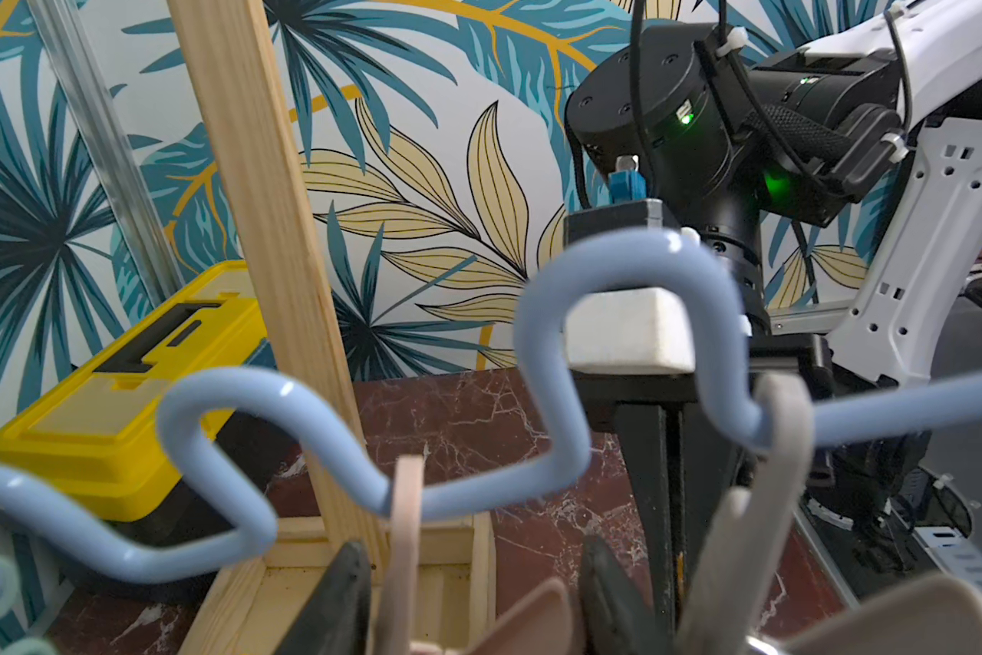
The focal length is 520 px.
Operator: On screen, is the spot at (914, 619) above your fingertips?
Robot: No.
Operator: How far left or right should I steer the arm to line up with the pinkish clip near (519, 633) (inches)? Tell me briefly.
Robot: Around 0.3 inches to the right.
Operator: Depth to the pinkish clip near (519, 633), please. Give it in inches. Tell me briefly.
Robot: About 3.4 inches.
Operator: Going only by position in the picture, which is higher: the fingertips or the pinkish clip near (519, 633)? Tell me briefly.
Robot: In the picture, the fingertips appear higher than the pinkish clip near (519, 633).
